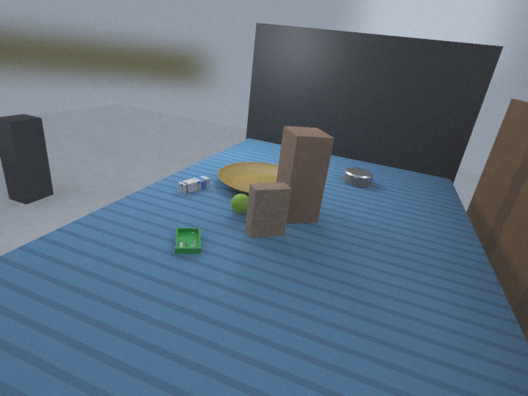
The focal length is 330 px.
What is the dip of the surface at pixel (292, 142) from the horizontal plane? 90 deg.
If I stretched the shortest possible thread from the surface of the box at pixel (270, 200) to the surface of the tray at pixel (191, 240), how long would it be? 9 cm.
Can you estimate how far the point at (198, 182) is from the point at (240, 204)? 16 cm.
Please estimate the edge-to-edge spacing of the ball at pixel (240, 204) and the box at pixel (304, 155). 6 cm.
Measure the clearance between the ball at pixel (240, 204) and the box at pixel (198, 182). 12 cm.
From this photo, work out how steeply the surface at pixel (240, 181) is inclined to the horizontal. 0 deg.
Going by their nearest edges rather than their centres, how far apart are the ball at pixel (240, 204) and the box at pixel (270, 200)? 5 cm.
